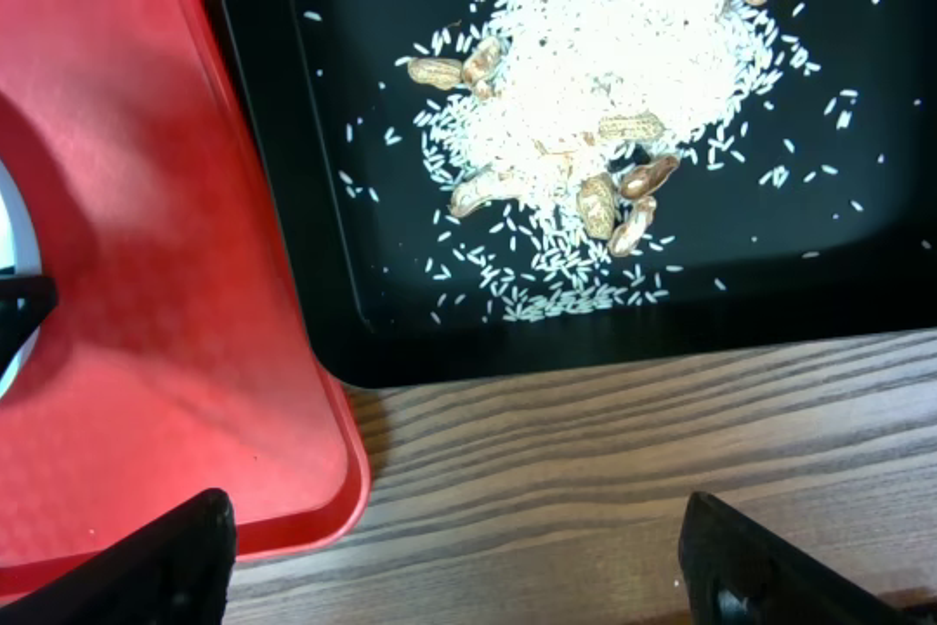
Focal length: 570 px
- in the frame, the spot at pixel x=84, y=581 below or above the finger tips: below
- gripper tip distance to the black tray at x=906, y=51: 23.8 centimetres
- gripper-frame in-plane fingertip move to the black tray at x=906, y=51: right: 16.5 centimetres, then up: 7.3 centimetres
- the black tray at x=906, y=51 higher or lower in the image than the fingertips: higher
